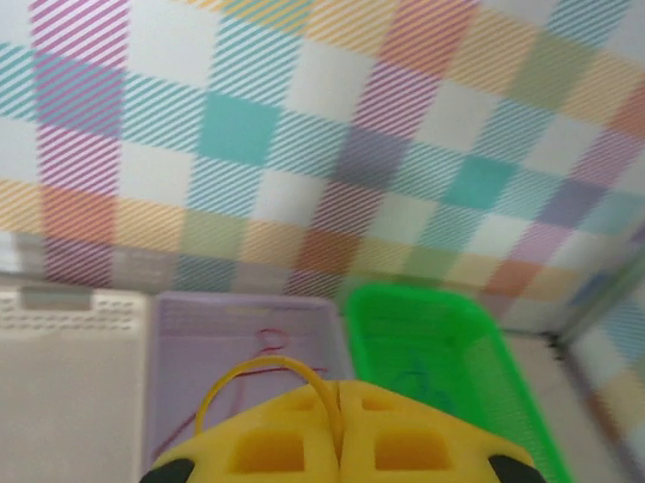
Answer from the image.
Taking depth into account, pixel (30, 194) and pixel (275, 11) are 38.2 centimeters apart.
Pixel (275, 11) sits 48.0 centimeters from the camera.
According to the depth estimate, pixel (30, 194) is 59.4 centimeters from the camera.
